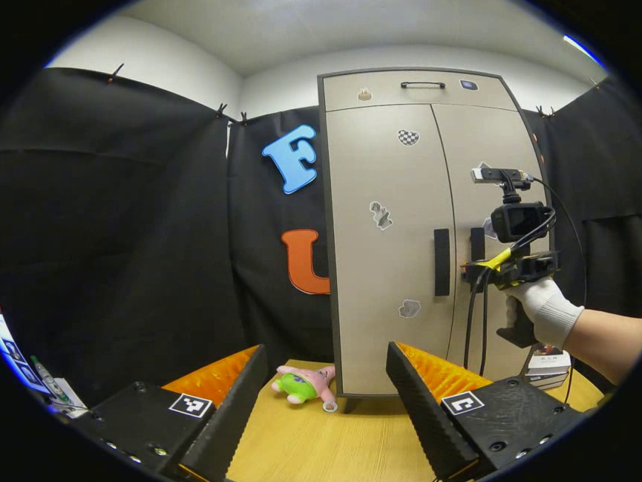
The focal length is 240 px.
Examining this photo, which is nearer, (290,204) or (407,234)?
(407,234)

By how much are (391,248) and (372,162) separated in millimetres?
209

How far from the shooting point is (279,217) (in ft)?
3.362

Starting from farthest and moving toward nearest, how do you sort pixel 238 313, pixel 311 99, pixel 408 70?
pixel 311 99, pixel 238 313, pixel 408 70

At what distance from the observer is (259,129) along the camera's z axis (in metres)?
1.045

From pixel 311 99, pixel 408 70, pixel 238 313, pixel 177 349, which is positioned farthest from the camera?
pixel 311 99

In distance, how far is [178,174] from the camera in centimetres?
71.6

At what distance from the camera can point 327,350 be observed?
38.73 inches

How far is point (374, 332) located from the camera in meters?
0.484

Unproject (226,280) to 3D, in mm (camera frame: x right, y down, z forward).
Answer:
(-389, 182, 912)

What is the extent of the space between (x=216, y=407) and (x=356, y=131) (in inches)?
21.74

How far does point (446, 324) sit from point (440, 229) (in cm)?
24.6

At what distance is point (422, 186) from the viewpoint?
445mm

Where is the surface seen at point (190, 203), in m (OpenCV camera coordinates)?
(-0.480, -0.156, 0.770)

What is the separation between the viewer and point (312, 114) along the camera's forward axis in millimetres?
1011

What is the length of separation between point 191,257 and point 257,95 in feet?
5.274

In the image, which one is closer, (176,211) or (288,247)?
(176,211)

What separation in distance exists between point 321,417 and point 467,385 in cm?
73.7

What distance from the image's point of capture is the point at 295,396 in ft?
1.974

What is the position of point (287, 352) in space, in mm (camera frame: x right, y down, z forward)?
(-166, 604, 1017)

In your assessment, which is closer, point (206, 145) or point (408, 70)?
point (408, 70)

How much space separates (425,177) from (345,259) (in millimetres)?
258

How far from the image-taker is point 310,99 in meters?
1.434
